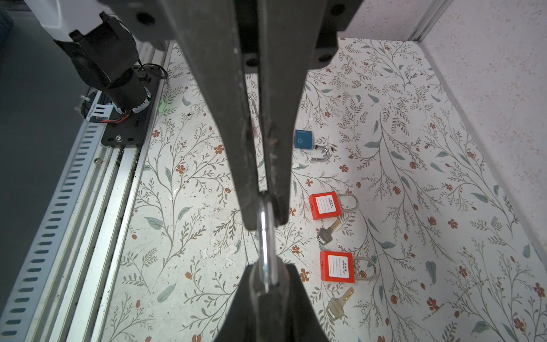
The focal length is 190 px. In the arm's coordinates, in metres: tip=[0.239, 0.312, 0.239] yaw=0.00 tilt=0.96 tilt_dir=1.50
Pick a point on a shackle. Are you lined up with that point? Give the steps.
Shackle: at (266, 246)
Going straight down, the gripper lands at: (269, 275)
Error right in the picture ≈ -0.005 m
Error up in the picture ≈ 0.008 m
Picture right, in the arm's axes = (cos(yaw), sin(yaw)) = (cos(0.00), sin(0.00)) = (1.000, 0.000)
Picture up, in the arm's axes = (-sin(yaw), cos(yaw)) = (0.000, 1.000)
Move = error right × picture right + error up × picture up = -0.005 × (1.000, 0.000) + 0.008 × (0.000, 1.000) = (-0.005, 0.008) m
Target = tip + move = (0.239, 0.312) + (-0.005, 0.008) = (0.234, 0.320) m
Distance to move = √((-0.005)² + 0.008²) = 0.009 m
Lined up (within 0.02 m)? 0.009 < 0.02, so yes
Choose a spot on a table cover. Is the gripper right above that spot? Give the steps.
Table cover: at (183, 266)
Going straight down, the gripper lands at: (269, 275)
Error right in the picture ≈ -0.110 m
Error up in the picture ≈ 0.010 m
Picture right, in the arm's axes = (cos(yaw), sin(yaw)) = (cos(0.00), sin(0.00)) = (1.000, 0.000)
Picture up, in the arm's axes = (-sin(yaw), cos(yaw)) = (0.000, 1.000)
Move = error right × picture right + error up × picture up = -0.110 × (1.000, 0.000) + 0.010 × (0.000, 1.000) = (-0.110, 0.010) m
Target = tip + move = (0.239, 0.312) + (-0.110, 0.010) = (0.129, 0.322) m
Distance to move = √((-0.110)² + 0.010²) = 0.110 m
Lined up (within 0.02 m)? 0.110 ≥ 0.02, so no
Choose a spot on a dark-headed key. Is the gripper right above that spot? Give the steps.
Dark-headed key: at (327, 234)
Going straight down, the gripper lands at: (269, 275)
Error right in the picture ≈ 0.118 m
Error up in the picture ≈ 0.054 m
Picture right, in the arm's axes = (cos(yaw), sin(yaw)) = (cos(0.00), sin(0.00)) = (1.000, 0.000)
Picture up, in the arm's axes = (-sin(yaw), cos(yaw)) = (0.000, 1.000)
Move = error right × picture right + error up × picture up = 0.118 × (1.000, 0.000) + 0.054 × (0.000, 1.000) = (0.118, 0.054) m
Target = tip + move = (0.239, 0.312) + (0.118, 0.054) = (0.357, 0.366) m
Distance to move = √(0.118² + 0.054²) = 0.130 m
Lined up (within 0.02 m)? 0.130 ≥ 0.02, so no
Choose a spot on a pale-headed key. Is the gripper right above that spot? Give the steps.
Pale-headed key: at (337, 303)
Going straight down, the gripper lands at: (269, 275)
Error right in the picture ≈ 0.121 m
Error up in the picture ≈ -0.038 m
Picture right, in the arm's axes = (cos(yaw), sin(yaw)) = (cos(0.00), sin(0.00)) = (1.000, 0.000)
Picture up, in the arm's axes = (-sin(yaw), cos(yaw)) = (0.000, 1.000)
Move = error right × picture right + error up × picture up = 0.121 × (1.000, 0.000) + (-0.038) × (0.000, 1.000) = (0.121, -0.038) m
Target = tip + move = (0.239, 0.312) + (0.121, -0.038) = (0.360, 0.274) m
Distance to move = √(0.121² + (-0.038)²) = 0.127 m
Lined up (within 0.02 m)? 0.127 ≥ 0.02, so no
